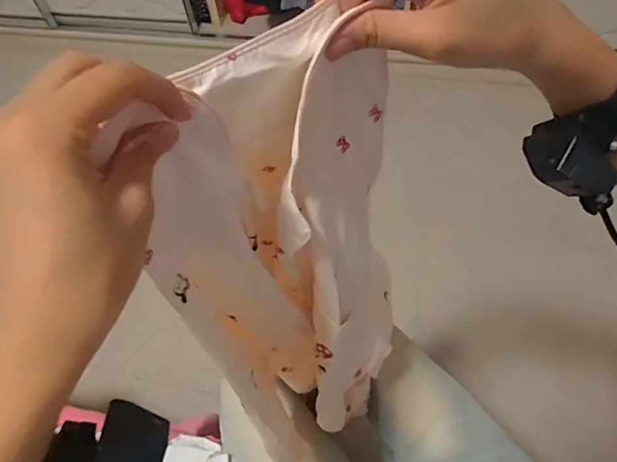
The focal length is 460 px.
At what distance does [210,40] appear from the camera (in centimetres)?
191.1

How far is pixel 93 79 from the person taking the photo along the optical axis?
0.166m

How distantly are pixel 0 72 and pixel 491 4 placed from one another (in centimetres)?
221.3

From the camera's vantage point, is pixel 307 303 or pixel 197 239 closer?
pixel 197 239

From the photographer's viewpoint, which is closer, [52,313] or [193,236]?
[52,313]

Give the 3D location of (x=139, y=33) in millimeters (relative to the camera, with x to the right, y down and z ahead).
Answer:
(-727, -850, 1909)

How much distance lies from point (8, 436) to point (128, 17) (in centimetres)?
204.2

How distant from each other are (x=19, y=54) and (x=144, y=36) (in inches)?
21.18

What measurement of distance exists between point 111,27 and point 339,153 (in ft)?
6.513

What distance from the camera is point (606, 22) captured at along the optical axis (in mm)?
1739

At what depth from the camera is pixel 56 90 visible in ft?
0.514

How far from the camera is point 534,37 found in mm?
236

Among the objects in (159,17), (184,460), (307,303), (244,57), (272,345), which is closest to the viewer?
(244,57)

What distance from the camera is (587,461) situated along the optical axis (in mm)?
1110

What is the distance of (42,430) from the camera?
163 mm

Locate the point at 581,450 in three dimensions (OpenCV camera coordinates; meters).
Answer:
(0.645, 0.519, 1.123)

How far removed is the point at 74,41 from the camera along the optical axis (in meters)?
1.939

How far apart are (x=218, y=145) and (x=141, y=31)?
195.2cm

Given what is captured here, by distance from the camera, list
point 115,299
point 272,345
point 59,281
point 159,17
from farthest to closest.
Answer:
point 159,17 → point 272,345 → point 115,299 → point 59,281

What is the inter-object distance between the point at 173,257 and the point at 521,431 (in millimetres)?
1190

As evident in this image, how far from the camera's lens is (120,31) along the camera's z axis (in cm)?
191.7

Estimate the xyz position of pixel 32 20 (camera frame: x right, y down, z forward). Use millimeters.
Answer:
(-1153, -882, 1835)

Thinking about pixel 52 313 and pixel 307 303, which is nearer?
pixel 52 313
